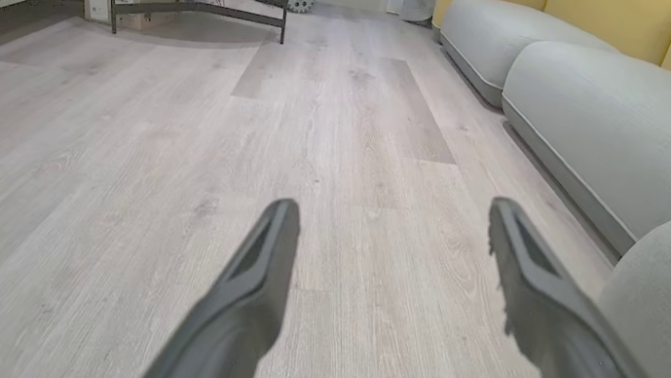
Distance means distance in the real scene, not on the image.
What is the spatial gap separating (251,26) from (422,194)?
63.90 inches

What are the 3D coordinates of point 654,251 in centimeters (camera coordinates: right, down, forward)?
(42.0, 8.5, 58.2)

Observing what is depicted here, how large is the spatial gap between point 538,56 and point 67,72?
4.954ft

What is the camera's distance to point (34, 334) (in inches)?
28.61

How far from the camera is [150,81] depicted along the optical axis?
160.2 centimetres

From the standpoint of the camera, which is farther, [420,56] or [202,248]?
[420,56]

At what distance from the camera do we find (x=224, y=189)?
1107 millimetres

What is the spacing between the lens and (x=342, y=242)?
3.257ft

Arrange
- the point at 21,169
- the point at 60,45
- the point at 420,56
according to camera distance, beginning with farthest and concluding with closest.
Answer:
the point at 420,56 → the point at 60,45 → the point at 21,169

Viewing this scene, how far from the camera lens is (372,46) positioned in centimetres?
249.3

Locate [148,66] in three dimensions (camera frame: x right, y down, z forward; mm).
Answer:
(-638, -423, 1711)

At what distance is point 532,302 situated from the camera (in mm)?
83

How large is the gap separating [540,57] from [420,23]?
195.6 centimetres

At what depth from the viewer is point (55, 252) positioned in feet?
2.863

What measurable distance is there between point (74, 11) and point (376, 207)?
1783 millimetres

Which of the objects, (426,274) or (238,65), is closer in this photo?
(426,274)

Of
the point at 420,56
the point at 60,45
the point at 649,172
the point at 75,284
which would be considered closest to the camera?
the point at 75,284

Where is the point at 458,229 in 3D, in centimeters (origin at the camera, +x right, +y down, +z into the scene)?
(28.3, 9.4, 109.2)

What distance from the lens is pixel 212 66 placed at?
5.956ft

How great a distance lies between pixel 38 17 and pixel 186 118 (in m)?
1.106

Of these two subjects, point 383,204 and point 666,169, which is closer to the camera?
point 666,169

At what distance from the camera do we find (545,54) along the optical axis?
4.881 ft

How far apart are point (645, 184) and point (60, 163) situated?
4.132 feet
